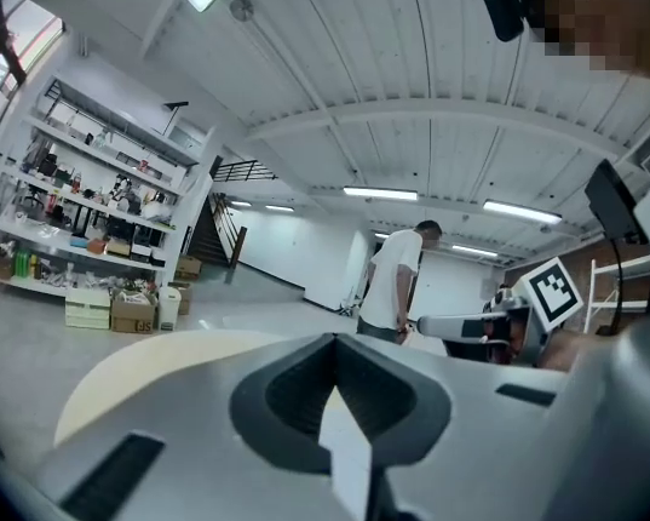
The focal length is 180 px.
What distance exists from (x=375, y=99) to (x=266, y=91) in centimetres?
131.6

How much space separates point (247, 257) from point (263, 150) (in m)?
3.918

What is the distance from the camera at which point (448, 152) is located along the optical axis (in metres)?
1.754

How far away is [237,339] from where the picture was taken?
0.702 metres

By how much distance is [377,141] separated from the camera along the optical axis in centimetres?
206.5

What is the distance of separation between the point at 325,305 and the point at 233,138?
411.2 cm

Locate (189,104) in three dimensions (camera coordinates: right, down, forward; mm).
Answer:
(-1836, -1990, 1596)

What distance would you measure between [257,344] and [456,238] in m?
5.320

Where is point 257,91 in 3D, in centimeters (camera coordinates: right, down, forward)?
(-87.5, -205.3, 164.5)

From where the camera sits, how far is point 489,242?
3.813m

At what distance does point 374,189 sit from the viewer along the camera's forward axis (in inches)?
102.48

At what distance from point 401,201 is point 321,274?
8.761 ft

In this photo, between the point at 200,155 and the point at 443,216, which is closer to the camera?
the point at 200,155

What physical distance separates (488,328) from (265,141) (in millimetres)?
3609

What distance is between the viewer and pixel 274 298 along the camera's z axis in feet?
13.836

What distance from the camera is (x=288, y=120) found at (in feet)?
6.526

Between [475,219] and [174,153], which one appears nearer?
[174,153]

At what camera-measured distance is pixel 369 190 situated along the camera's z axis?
2.680m

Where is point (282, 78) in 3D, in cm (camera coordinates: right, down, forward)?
(-49.3, -194.6, 140.1)

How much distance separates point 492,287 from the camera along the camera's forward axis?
13.899 ft

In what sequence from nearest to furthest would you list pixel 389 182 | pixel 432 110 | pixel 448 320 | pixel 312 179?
pixel 448 320 < pixel 432 110 < pixel 389 182 < pixel 312 179

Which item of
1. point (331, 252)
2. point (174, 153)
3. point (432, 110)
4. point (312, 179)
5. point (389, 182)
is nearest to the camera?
point (432, 110)

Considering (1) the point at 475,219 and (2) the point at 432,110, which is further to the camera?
(1) the point at 475,219
